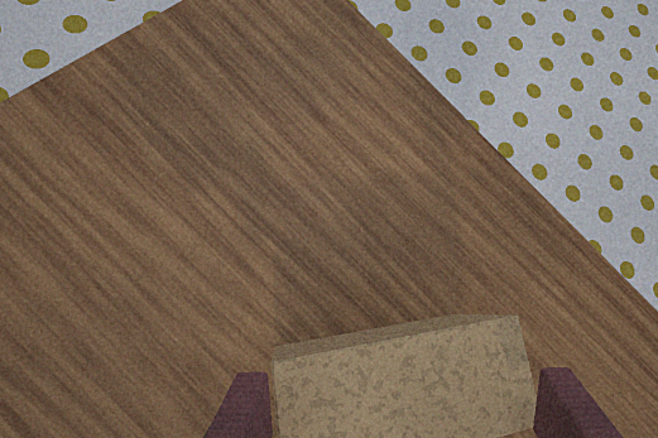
Would you say point column 622, row 181 is less than 11 centimeters from the gripper's fingertips?
No.
up or down, gripper frame, gripper line to point column 42, row 128, how far
Measure in cm.
7.6 centimeters up.
Closer to the TCP: the box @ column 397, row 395 or point column 388, row 1?
The box.
How much further along its pointing direction must the tool tip go to reach the level of point column 42, row 128 (cm)?
8.4 centimeters.
